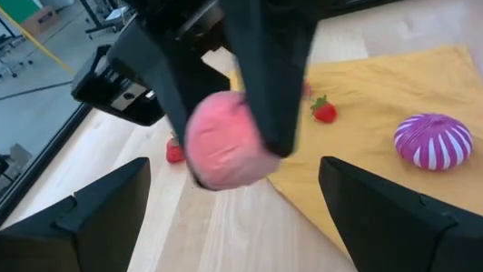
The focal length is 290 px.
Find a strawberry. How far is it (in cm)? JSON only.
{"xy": [323, 109], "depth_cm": 35.0}
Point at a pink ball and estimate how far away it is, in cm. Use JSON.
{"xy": [231, 160], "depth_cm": 8.4}
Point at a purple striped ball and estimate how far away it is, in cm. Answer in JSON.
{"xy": [432, 137], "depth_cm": 24.4}
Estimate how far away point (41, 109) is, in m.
2.97
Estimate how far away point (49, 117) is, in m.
2.74
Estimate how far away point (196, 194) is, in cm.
34.9
